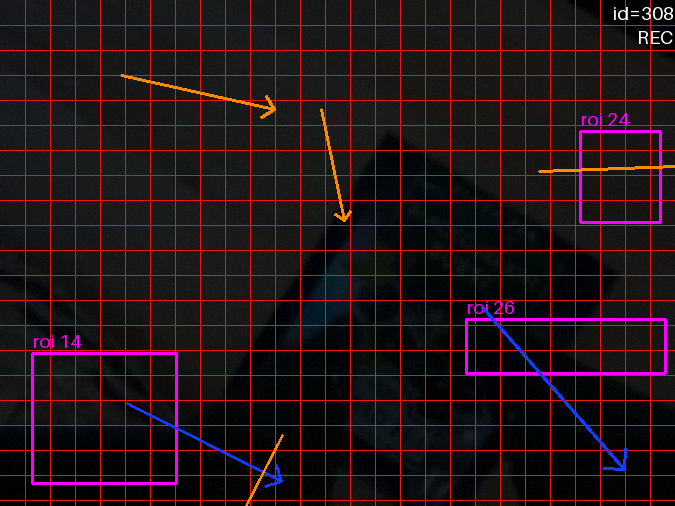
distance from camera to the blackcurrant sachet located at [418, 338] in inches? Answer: roughly 4 inches
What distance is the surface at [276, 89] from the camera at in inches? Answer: roughly 5 inches
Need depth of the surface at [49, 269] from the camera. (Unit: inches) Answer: roughly 5 inches
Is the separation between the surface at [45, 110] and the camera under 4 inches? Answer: no
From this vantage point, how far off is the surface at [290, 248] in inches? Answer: roughly 4 inches
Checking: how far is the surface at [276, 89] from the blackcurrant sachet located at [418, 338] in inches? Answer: roughly 3 inches
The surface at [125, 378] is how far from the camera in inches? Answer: roughly 4 inches
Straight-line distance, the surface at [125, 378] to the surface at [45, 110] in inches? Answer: roughly 3 inches
